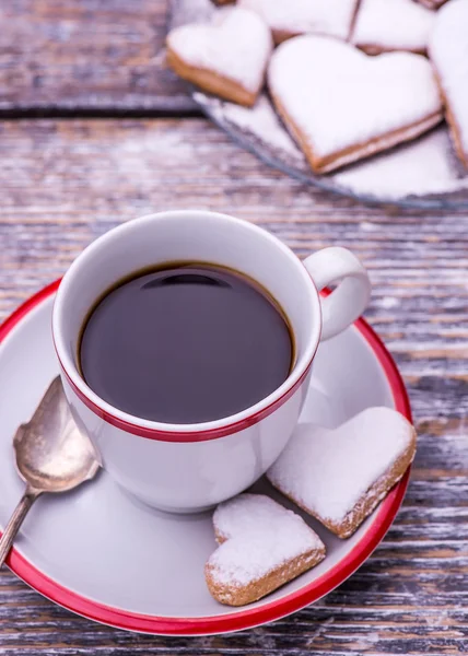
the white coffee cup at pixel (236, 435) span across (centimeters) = 7.8
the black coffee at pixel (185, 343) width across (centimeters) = 6.4
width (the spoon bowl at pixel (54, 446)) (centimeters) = 2.3
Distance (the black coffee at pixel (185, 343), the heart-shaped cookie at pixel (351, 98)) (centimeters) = 17.3
